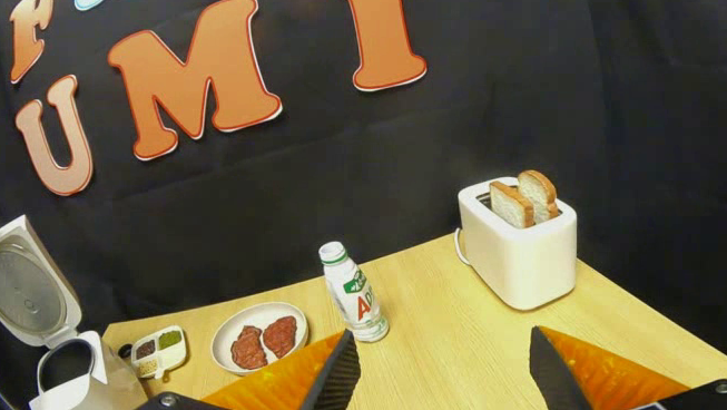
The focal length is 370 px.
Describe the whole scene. A light wooden table stands in front of a black backdrop with large letters on it. On the table are a white toaster holding bread, a bottle, a plate with two brown meat-like pieces, a small divided dish and a white appliance with its lid open. Two gripper fingers with orange inner parts show at the bottom.
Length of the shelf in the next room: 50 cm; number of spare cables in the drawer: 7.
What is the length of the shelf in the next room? The shelf in the next room is 50 cm long.
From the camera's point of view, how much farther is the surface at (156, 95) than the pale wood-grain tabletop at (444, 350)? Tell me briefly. Approximately 16.2 cm.
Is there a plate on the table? Yes, there is.
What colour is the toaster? It is white.
